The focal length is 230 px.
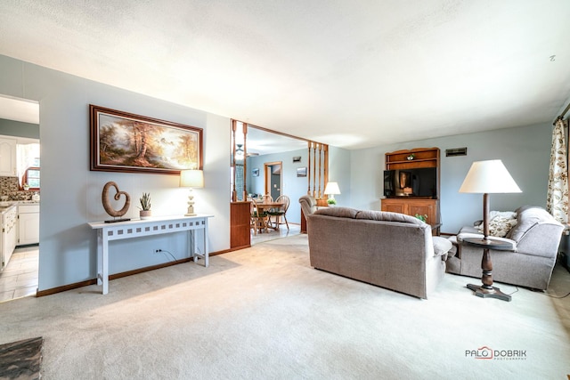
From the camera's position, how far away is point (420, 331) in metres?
1.79

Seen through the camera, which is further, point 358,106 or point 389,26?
point 358,106

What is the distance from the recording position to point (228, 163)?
13.6ft

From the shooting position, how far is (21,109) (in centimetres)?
358

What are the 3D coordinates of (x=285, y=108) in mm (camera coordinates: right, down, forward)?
(7, -1279, 3633)

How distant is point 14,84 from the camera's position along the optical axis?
7.61ft

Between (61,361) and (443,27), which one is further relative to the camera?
(443,27)

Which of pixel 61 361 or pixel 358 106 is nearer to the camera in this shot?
pixel 61 361

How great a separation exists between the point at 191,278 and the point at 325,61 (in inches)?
115

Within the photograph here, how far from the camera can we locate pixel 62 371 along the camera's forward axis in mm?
1412

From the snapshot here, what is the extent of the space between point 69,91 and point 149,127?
844mm

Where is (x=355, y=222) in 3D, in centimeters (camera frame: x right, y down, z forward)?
(82, 37, 269)

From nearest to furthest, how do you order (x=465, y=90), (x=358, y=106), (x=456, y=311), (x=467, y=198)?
(x=456, y=311) < (x=465, y=90) < (x=358, y=106) < (x=467, y=198)

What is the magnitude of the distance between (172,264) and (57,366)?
1.99 meters

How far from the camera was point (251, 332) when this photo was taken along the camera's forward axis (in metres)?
1.79

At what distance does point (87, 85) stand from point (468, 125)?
20.7 feet

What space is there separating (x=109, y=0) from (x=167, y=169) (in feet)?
7.02

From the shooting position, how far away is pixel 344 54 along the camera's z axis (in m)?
2.17

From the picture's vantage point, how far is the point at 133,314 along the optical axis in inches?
81.0

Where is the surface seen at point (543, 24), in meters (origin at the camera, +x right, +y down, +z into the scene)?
(1.98, -1.27, 1.78)

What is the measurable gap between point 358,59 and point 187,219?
9.12 feet

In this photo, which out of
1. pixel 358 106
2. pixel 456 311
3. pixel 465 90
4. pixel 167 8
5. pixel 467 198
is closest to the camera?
pixel 167 8

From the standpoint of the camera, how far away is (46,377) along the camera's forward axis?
53.6 inches
